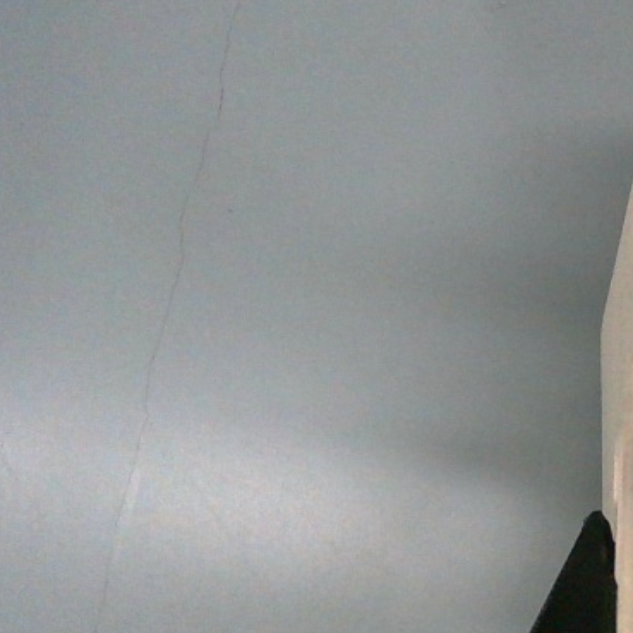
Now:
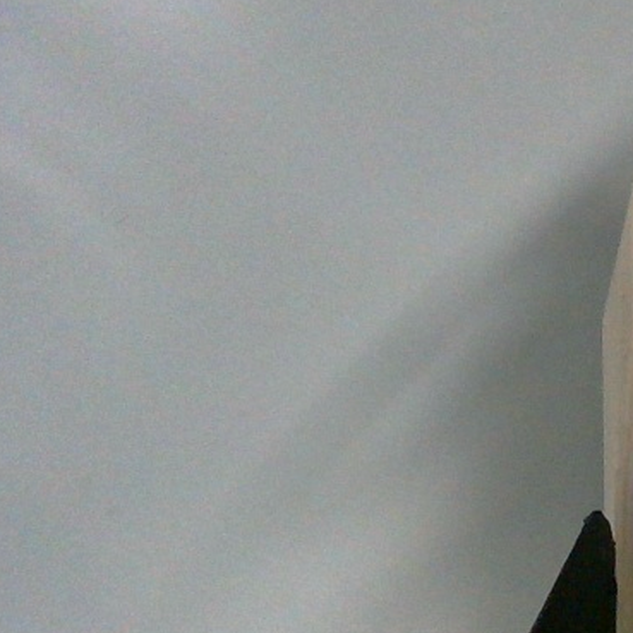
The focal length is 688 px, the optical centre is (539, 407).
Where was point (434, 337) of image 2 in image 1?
[433, 344]
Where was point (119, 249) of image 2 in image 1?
[118, 256]
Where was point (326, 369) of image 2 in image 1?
[325, 376]
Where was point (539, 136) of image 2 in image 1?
[538, 144]
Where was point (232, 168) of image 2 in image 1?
[232, 176]
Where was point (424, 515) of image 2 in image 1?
[422, 522]
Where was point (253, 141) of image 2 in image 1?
[252, 149]
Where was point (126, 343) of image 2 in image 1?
[125, 350]
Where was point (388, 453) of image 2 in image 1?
[387, 461]
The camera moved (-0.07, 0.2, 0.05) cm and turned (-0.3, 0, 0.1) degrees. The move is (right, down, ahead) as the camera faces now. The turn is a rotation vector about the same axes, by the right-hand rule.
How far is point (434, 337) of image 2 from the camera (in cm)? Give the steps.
Same point in image 1: (433, 344)
Lens distortion: small
Without the rotation = (433, 344) rotated by (0.3, 0, -0.1) degrees = (433, 341)
Shift in y = 341 - 337 = 4 px, too small to triangulate
Depth ≈ 33.6 cm
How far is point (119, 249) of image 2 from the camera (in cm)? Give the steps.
Same point in image 1: (118, 256)
Lens distortion: small
Without the rotation = (118, 256) rotated by (0.3, 0, -0.1) degrees = (117, 253)
Shift in y = 253 - 249 = 4 px, too small to triangulate
Depth ≈ 34.4 cm
